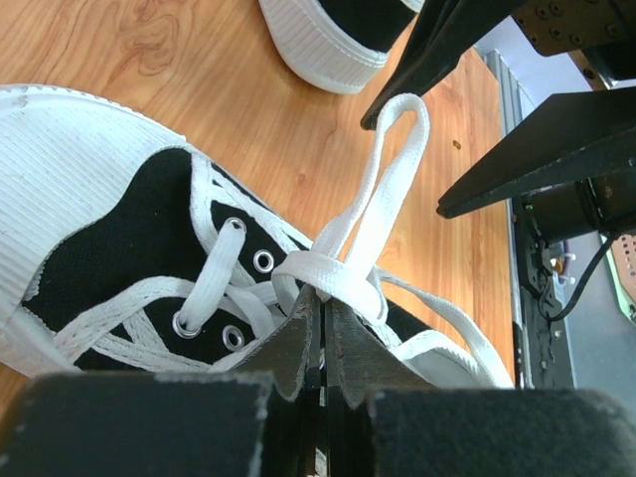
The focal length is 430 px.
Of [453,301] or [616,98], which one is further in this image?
[453,301]

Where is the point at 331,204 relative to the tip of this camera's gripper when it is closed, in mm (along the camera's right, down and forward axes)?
(6, -40, 116)

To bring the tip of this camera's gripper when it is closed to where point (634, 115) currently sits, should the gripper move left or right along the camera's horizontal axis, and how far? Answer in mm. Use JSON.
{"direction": "right", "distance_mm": 101}

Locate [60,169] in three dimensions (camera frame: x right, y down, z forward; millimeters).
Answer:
(-72, -19, 122)

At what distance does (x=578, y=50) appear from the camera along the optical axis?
0.174m

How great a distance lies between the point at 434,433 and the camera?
0.102 ft

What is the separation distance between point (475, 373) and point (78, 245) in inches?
6.06

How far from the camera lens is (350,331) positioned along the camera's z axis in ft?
0.334

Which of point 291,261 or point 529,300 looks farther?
point 529,300

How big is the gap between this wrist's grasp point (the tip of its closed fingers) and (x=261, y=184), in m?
0.099

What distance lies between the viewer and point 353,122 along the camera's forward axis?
0.311 m

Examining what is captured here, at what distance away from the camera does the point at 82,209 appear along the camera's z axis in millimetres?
123

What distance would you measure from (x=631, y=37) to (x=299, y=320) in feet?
0.483

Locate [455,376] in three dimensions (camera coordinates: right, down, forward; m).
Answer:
(0.058, 0.058, 0.178)

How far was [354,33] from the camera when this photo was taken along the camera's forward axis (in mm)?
252

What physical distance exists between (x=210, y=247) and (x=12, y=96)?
6.9 cm

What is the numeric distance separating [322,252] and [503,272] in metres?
0.343

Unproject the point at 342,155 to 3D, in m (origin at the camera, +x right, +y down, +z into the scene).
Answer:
(0.016, -0.056, 0.289)

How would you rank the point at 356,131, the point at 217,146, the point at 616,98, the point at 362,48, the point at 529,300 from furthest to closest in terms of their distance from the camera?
1. the point at 529,300
2. the point at 356,131
3. the point at 362,48
4. the point at 217,146
5. the point at 616,98

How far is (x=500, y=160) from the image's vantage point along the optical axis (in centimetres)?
18.3

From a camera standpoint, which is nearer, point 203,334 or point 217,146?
point 203,334

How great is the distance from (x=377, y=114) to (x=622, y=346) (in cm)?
68.5

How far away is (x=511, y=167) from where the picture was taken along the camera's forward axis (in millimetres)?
174

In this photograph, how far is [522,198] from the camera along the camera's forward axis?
0.499 metres

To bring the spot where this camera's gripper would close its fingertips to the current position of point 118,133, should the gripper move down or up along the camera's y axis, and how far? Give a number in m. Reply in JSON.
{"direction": "up", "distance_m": 0.052}

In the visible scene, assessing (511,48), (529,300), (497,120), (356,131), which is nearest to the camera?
(356,131)
